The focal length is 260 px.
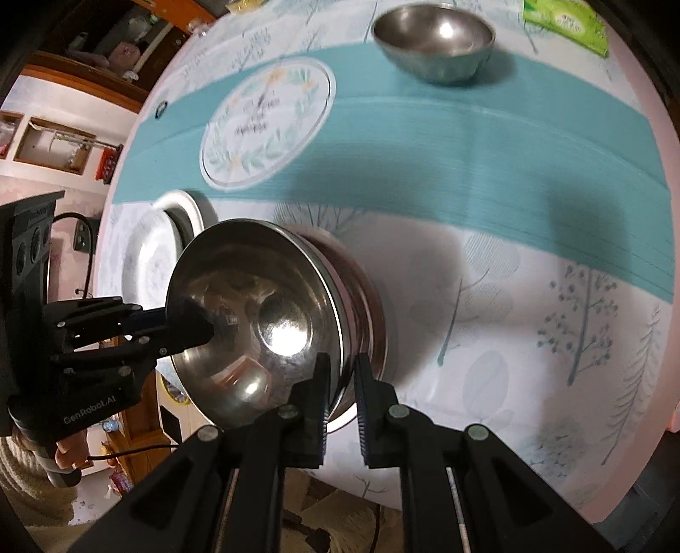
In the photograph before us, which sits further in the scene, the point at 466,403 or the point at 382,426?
the point at 466,403

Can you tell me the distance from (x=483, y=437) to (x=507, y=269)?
13.7cm

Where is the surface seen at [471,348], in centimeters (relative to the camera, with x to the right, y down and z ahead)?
(9.4, 4.0, 16.7)

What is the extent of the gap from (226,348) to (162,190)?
32.4cm

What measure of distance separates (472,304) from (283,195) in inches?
7.32

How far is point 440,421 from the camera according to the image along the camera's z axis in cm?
17.3

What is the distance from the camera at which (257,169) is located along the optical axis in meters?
0.239

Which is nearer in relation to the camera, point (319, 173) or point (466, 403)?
point (466, 403)

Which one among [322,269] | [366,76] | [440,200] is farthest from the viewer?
[366,76]

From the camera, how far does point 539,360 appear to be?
0.146 metres

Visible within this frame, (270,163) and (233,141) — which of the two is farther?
(233,141)

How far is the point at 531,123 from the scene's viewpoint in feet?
0.467

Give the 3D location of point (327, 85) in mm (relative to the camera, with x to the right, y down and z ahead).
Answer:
(-15, -222, 213)

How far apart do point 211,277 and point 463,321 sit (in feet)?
0.567

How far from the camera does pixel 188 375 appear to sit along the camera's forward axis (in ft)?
0.453

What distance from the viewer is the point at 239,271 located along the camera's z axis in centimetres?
15.3

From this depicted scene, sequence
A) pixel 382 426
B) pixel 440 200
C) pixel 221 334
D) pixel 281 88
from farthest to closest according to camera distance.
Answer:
pixel 281 88 → pixel 440 200 → pixel 221 334 → pixel 382 426

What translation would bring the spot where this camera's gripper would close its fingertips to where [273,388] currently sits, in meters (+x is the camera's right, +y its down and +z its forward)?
(-0.042, 0.021, 0.017)

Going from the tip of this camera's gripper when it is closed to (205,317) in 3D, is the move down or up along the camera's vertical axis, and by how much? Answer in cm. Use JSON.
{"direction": "up", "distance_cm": 2.0}

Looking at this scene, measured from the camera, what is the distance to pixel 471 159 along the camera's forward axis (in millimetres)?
166

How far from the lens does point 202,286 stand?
0.487 feet

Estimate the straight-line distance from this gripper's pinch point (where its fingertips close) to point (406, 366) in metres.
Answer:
0.075

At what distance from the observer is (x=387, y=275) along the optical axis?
0.191 meters

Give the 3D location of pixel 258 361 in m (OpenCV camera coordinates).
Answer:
(-0.053, 0.044, 0.156)

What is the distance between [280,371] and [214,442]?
87 mm

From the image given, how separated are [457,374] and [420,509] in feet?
0.484

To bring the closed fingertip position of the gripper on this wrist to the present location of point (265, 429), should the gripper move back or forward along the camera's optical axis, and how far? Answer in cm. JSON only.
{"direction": "back", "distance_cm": 6.1}
